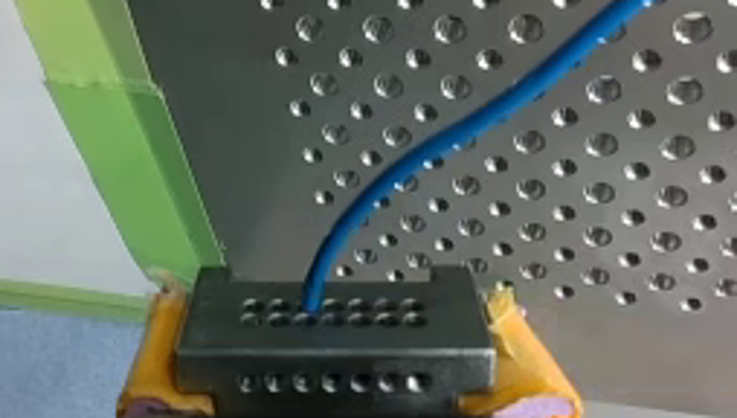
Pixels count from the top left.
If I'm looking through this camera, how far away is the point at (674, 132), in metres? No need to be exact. 0.25 metres.
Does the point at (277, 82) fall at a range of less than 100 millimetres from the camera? Nope.
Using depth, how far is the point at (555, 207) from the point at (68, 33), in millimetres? 168 millimetres.
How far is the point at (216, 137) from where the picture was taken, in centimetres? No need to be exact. 30 centimetres.
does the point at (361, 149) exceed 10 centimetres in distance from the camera Yep.
